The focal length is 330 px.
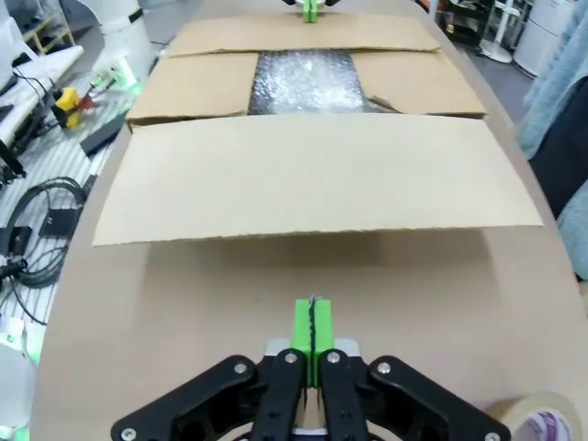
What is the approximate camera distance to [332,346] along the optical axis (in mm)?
114

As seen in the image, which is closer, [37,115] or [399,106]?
[399,106]

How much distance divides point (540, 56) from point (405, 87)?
290.8 cm

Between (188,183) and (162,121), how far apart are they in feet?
0.315

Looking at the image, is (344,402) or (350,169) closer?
(344,402)

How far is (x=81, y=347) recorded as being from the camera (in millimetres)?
260

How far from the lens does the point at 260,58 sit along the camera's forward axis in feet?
1.117

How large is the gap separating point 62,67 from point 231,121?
37.00 inches

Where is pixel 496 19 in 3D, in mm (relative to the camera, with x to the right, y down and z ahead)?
(1983, -2051, 2317)

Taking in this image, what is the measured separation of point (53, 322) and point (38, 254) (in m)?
0.313

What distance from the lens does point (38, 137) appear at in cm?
62.8

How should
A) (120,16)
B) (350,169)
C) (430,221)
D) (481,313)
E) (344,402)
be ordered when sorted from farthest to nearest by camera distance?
1. (120,16)
2. (481,313)
3. (350,169)
4. (430,221)
5. (344,402)

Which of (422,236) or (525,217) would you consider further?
(422,236)

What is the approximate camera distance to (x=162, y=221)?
0.695 feet

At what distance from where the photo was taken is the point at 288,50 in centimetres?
34.2

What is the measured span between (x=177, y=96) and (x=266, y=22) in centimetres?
19.3

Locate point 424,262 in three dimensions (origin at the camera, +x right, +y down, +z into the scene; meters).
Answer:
(0.128, 0.033, 0.306)

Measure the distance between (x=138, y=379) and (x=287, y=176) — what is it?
21.8cm

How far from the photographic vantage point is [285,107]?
0.295 m

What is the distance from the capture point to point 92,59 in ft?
7.747

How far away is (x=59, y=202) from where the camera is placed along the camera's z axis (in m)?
0.545

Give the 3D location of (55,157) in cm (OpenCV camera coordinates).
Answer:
(-57.1, -16.9, 62.5)

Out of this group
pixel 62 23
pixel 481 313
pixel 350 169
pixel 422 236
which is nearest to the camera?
pixel 350 169
